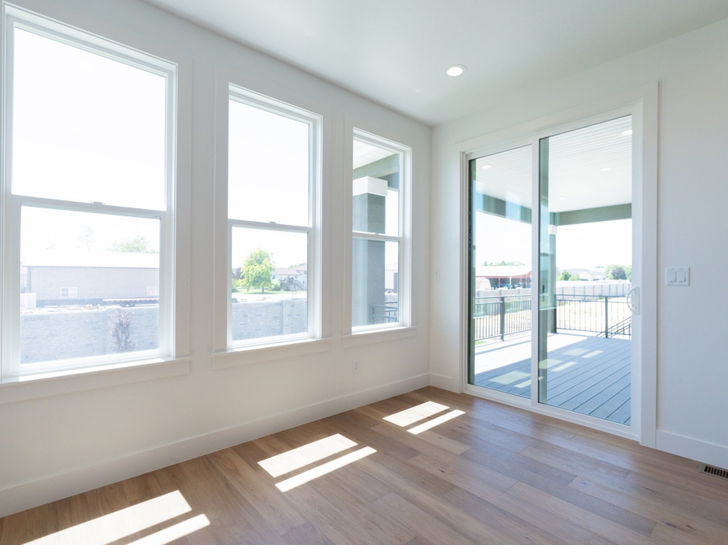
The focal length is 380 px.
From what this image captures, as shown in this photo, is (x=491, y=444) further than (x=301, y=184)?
No

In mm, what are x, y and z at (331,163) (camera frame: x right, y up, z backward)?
(-284, 956, -3320)

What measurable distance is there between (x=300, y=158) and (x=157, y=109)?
3.56 feet

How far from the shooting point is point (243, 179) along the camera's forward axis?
2.90 metres

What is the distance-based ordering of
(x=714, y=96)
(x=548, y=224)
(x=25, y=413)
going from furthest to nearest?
(x=548, y=224) > (x=714, y=96) > (x=25, y=413)

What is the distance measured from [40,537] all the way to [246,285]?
5.54ft

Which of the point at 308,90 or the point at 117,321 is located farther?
the point at 308,90

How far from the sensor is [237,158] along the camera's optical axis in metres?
2.87

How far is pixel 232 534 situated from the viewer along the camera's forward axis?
1805 mm

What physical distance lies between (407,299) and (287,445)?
1931mm

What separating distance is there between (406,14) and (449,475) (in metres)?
2.93

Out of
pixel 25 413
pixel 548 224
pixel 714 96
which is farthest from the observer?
pixel 548 224

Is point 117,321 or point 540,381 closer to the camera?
point 117,321

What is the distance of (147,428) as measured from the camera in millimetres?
2394

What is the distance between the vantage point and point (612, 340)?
299 centimetres

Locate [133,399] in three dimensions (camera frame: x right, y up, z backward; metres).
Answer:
(-1.40, -0.77, -2.33)

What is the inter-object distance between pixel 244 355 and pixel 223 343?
7.0 inches

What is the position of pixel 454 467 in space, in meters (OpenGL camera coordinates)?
(0.58, -1.25, -2.40)

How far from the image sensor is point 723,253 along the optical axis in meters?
2.39

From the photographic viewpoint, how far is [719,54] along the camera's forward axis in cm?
242

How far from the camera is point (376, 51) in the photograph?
2828mm

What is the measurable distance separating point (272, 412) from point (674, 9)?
3.88 meters

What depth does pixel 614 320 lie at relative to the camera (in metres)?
2.98
